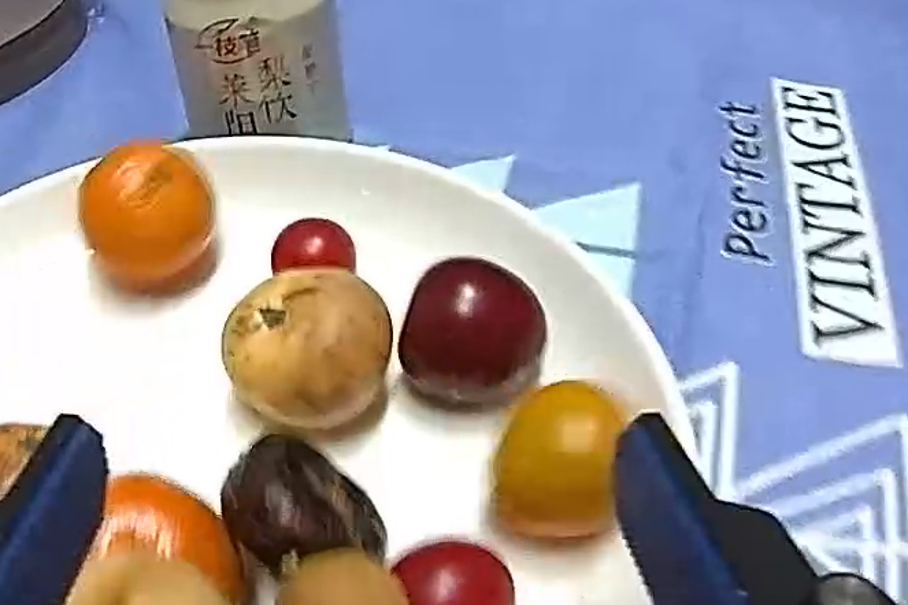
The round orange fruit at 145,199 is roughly 0.044 m across.
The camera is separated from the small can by 0.284 m.
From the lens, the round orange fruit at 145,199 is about 0.259 m away.
